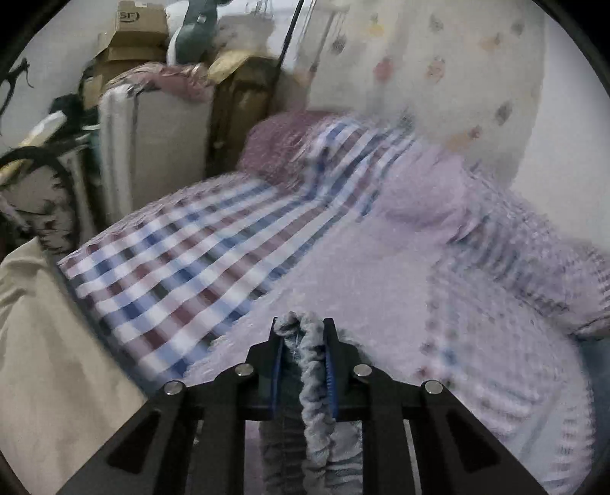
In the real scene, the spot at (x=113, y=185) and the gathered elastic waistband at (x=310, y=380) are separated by 917 millimetres, point to point.
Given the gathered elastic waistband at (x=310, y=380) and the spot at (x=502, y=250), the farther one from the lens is the spot at (x=502, y=250).
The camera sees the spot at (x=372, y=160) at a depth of 535 millimetres.
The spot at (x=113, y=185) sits 610 millimetres from the camera.
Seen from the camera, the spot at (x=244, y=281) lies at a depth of 313 millimetres.
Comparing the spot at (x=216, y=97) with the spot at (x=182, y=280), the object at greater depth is the spot at (x=216, y=97).
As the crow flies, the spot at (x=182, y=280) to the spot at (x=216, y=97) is 853 millimetres.
